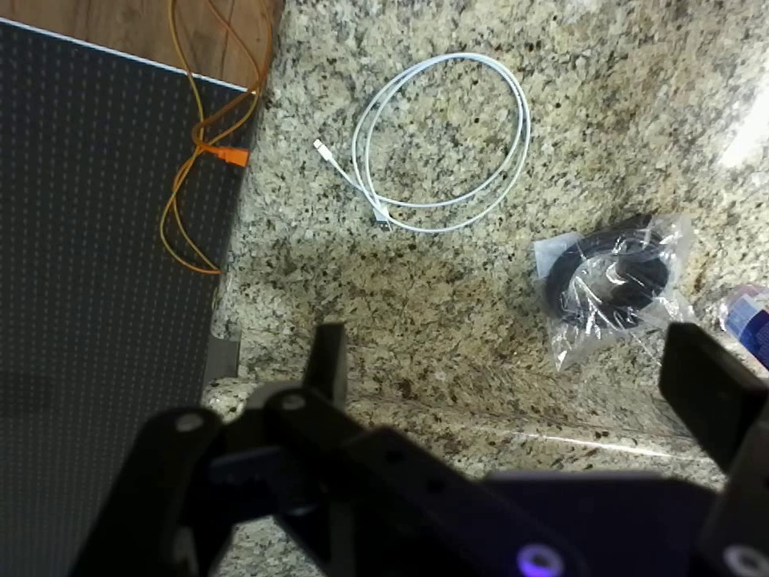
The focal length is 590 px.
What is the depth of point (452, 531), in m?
0.075
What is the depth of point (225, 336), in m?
0.607
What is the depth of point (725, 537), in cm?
7.3
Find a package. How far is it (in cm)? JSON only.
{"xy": [609, 271], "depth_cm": 63.7}
